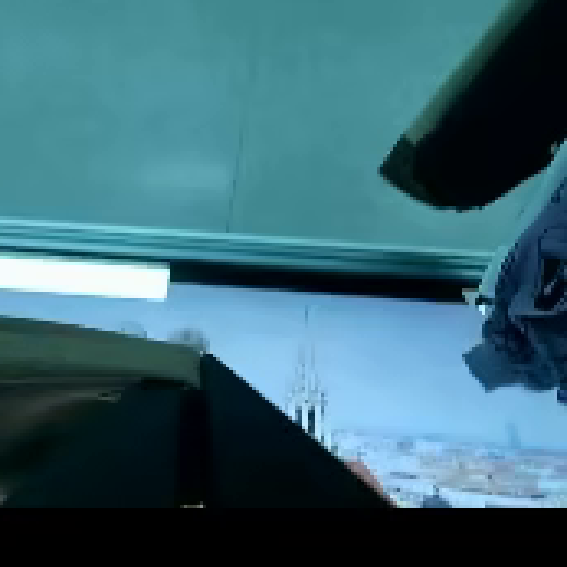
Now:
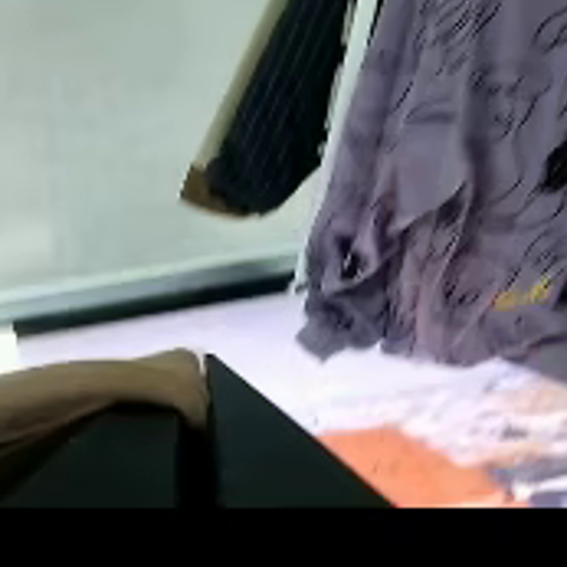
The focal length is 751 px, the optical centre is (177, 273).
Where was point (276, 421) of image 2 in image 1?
on the gripper
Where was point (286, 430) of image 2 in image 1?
on the gripper
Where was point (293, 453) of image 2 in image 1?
on the gripper
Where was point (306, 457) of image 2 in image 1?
on the gripper
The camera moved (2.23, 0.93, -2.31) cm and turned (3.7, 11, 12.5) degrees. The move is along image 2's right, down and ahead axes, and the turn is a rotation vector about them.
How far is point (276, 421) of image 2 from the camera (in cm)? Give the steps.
Same point in image 1: it moves with the camera, so can't triangulate
Depth by eye ~ 15.8 cm
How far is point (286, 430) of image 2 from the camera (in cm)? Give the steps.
Same point in image 1: it moves with the camera, so can't triangulate
Depth by eye ~ 15.3 cm
